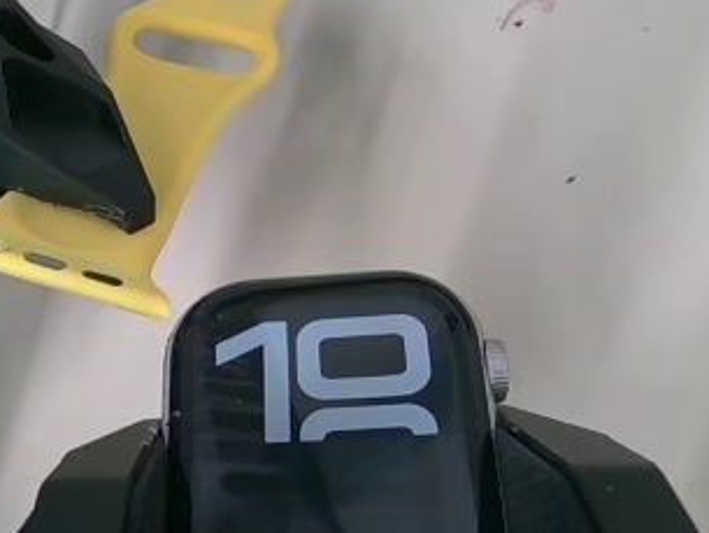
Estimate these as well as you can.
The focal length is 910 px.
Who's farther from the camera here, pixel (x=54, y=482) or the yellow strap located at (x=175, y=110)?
The yellow strap located at (x=175, y=110).
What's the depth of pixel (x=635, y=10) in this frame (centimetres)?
15.6 centimetres.
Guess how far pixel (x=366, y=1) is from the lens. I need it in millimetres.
200 millimetres.
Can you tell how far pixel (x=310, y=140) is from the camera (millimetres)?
203 millimetres.
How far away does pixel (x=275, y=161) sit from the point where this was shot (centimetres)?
21.0 centimetres.
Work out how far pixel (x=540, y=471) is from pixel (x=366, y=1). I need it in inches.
5.4 inches.
